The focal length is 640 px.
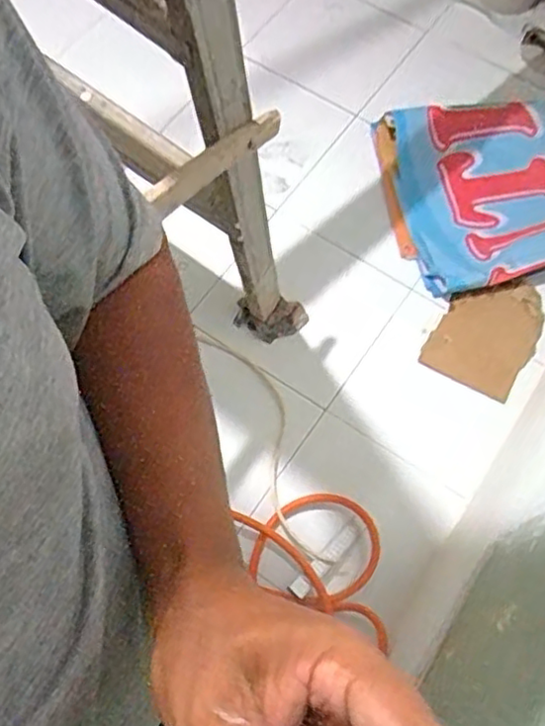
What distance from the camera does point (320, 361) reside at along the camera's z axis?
5.079ft

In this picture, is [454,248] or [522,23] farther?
[522,23]

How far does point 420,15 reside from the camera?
2.136 meters

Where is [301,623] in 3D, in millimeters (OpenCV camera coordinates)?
(10, 96, 225)

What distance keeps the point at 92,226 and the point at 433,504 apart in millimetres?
1219

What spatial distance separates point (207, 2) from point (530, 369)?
3.625 ft

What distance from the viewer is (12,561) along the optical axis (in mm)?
225

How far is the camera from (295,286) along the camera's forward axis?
164.9 cm

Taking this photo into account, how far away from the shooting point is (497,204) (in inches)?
69.41

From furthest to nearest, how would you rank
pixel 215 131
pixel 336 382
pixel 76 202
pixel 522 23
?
pixel 522 23 → pixel 336 382 → pixel 215 131 → pixel 76 202

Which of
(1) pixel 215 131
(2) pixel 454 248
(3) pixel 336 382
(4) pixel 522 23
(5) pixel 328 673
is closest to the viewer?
(5) pixel 328 673

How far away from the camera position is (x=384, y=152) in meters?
1.793

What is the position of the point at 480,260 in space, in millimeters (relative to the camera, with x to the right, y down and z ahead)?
(497, -234, 1678)

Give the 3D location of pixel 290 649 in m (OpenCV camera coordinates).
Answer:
(0.006, 0.102, 0.217)

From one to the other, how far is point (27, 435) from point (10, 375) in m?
0.022

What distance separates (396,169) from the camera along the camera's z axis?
1.756 m

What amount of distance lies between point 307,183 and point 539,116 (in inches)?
25.22

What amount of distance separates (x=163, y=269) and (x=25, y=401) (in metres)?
0.187

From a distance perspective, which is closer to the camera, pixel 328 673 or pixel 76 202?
pixel 328 673

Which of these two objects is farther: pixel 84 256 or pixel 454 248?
pixel 454 248

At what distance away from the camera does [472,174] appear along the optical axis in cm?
180.4

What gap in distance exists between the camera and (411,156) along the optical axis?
5.794 feet

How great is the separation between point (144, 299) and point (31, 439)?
0.165m
